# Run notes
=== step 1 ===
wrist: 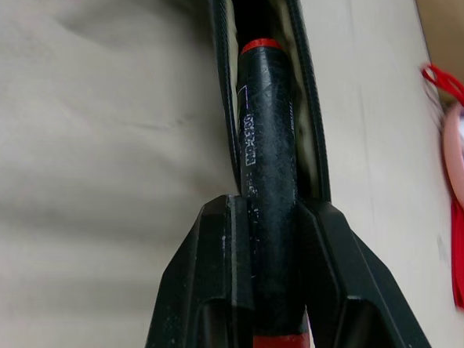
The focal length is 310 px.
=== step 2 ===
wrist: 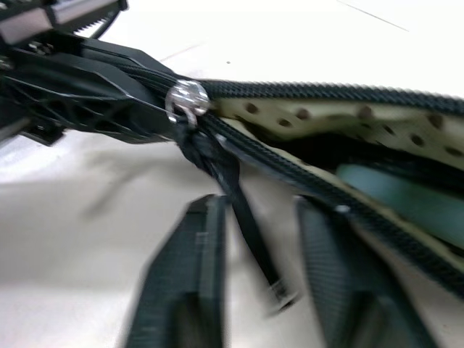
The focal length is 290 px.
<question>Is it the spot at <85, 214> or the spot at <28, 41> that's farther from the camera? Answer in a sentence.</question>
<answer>In terms of distance to the camera, between the spot at <85, 214> and the spot at <28, 41> the larger belongs to the spot at <85, 214>.</answer>
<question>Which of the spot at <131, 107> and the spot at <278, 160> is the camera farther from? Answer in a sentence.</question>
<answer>Of the spot at <131, 107> and the spot at <278, 160>, the one sitting further away is the spot at <131, 107>.</answer>
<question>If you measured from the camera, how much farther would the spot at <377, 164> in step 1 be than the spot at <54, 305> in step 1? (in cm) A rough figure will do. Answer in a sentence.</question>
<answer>From the camera, the spot at <377, 164> in step 1 is more distant than the spot at <54, 305> in step 1 by 18 cm.</answer>
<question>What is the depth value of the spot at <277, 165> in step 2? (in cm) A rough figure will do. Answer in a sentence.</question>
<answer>The range from the camera to the spot at <277, 165> in step 2 is 8 cm.</answer>
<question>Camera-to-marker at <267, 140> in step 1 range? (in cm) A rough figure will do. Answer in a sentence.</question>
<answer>The distance from the camera to the marker at <267, 140> in step 1 is 9 cm.</answer>
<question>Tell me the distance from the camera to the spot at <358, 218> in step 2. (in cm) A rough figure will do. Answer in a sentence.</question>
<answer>The estimated depth of the spot at <358, 218> in step 2 from the camera is 7 cm.</answer>
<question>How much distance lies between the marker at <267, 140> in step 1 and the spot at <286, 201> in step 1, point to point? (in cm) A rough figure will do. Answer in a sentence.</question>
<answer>The estimated distance from the spot at <286, 201> in step 1 to the marker at <267, 140> in step 1 is 2 cm.</answer>
